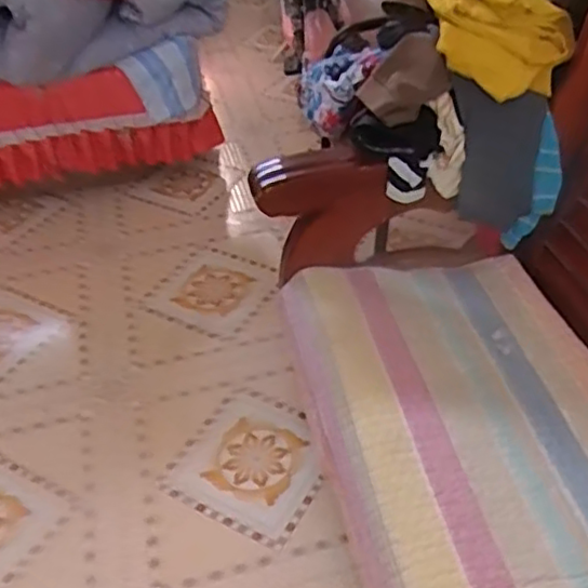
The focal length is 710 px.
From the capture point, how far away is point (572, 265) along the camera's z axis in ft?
4.42

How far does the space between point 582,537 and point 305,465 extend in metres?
0.63

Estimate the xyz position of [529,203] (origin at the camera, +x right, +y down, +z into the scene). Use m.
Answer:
(0.467, -0.179, 1.382)

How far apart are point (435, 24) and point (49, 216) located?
4.574ft

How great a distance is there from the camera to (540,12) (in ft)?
4.50

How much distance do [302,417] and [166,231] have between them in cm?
86.9

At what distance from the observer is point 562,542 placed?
1.01 m

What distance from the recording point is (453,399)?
3.981 feet

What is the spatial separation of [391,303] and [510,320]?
24.0cm

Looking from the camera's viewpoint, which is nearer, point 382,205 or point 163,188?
point 382,205

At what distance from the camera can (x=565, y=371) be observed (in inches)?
50.68

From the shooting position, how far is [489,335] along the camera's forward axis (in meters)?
1.36

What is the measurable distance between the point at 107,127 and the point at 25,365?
0.85 m

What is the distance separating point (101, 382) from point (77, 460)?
234 millimetres

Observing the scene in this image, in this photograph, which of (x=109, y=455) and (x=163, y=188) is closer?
(x=109, y=455)

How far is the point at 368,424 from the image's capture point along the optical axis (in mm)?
1169

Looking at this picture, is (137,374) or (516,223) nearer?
(516,223)

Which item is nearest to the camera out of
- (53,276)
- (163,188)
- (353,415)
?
(353,415)

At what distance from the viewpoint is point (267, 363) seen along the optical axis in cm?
168.3

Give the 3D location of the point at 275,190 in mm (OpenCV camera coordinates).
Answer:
(-36, -198, 1348)

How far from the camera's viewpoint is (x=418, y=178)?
1361mm

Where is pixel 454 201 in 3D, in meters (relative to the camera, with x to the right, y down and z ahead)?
(0.319, -0.184, 1.389)

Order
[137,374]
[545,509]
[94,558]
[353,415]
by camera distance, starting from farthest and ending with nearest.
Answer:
1. [137,374]
2. [94,558]
3. [353,415]
4. [545,509]
